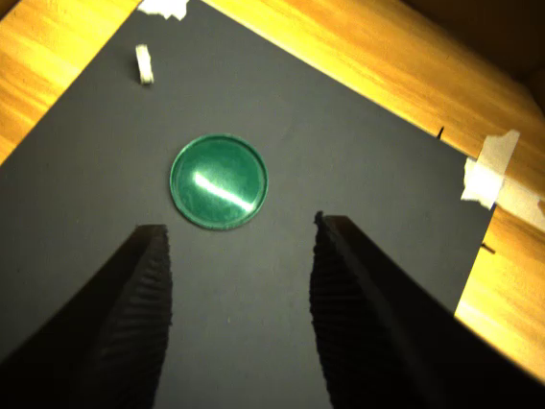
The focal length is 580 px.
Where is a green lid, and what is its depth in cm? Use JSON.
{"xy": [218, 182], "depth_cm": 39.6}
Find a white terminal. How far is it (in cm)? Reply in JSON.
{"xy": [147, 63], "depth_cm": 39.3}
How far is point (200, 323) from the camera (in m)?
0.37
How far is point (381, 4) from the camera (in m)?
0.46
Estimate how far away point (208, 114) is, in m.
0.41
